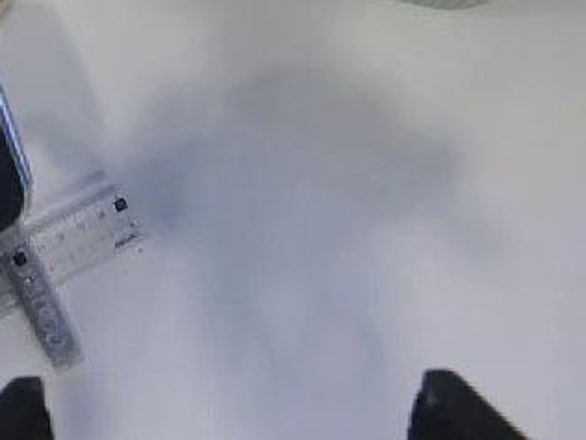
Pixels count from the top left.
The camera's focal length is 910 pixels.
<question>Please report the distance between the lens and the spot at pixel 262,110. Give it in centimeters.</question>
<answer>43.2 cm</answer>
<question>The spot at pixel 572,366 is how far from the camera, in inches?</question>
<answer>16.8 in</answer>
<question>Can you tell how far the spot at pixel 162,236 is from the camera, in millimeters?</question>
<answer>417 mm</answer>
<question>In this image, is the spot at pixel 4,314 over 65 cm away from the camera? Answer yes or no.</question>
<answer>no</answer>
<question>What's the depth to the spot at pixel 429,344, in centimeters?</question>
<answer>42.2 cm</answer>
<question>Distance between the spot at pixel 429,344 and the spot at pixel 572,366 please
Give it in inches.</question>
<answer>2.6 in</answer>
